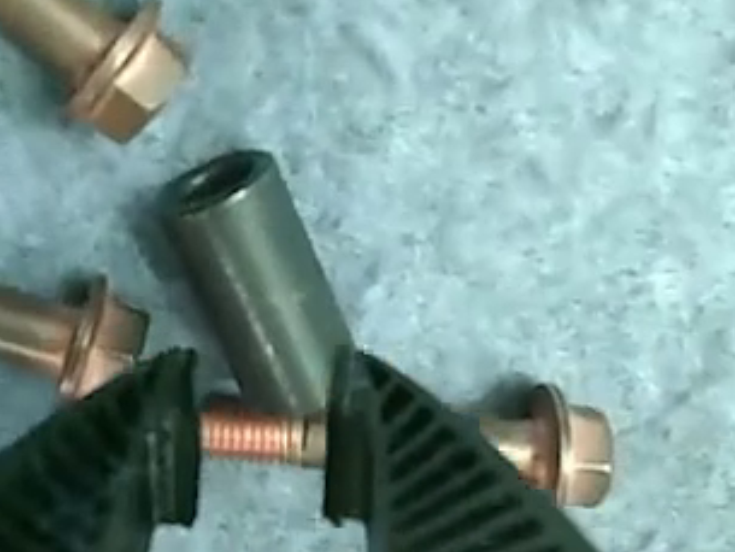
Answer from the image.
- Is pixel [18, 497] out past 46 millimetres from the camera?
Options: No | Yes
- Yes
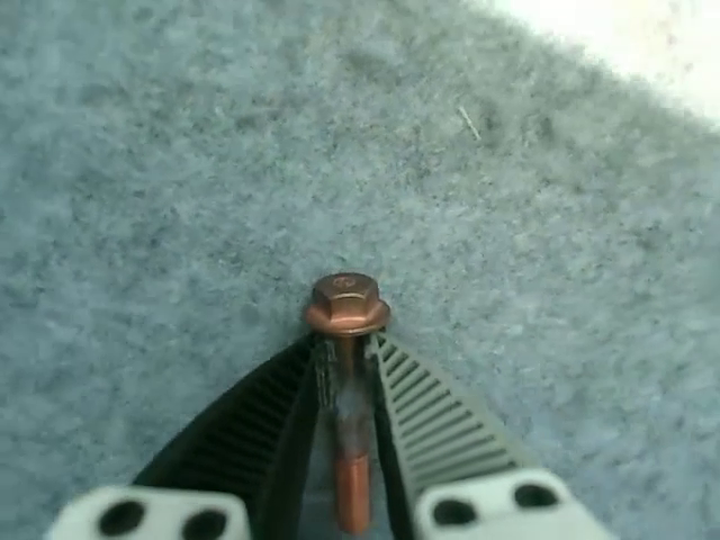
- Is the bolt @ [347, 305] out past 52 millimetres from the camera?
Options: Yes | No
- Yes
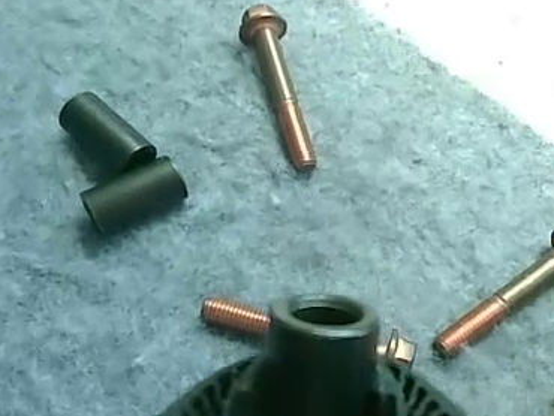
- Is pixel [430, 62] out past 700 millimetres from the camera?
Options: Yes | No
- No
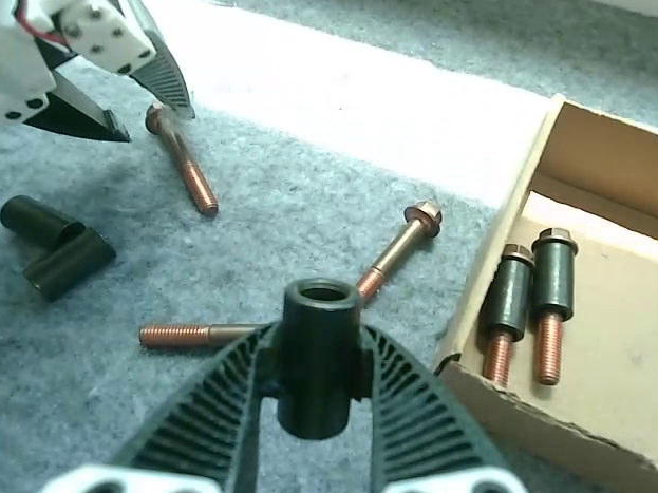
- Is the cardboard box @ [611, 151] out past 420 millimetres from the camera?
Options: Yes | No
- No
